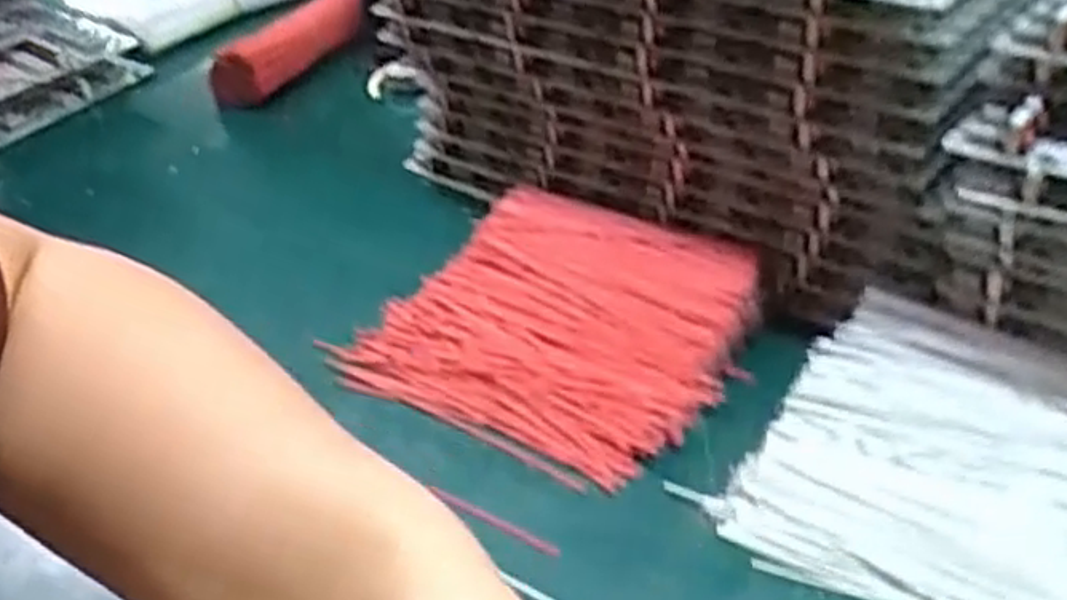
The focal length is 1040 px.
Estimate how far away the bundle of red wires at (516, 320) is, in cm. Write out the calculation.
Edge pixels: (324, 348), (758, 275)
Physical size ≈ 19.7 cm
Size in the image = √((758 - 324)² + (348 - 275)²) = 440 px
Distance = focal length × physical size / size in the image = 1040 × 19.7 / 440 = 46.6 cm
